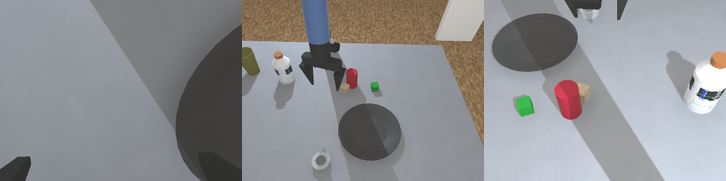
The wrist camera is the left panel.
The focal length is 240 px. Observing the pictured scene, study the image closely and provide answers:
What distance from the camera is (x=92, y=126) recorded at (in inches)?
10.21

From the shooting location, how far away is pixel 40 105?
9.71 inches

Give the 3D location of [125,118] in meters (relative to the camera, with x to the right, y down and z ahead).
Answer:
(0.004, 0.030, 0.257)

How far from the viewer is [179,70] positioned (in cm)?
23.9

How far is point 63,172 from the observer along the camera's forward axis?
283 millimetres

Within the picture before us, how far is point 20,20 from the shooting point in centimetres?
21.3

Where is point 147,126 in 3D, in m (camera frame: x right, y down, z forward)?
(0.028, 0.040, 0.263)

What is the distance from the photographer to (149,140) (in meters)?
0.270

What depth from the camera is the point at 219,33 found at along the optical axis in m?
0.227

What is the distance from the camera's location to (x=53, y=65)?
23.0 centimetres

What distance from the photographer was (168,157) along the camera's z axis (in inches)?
11.04
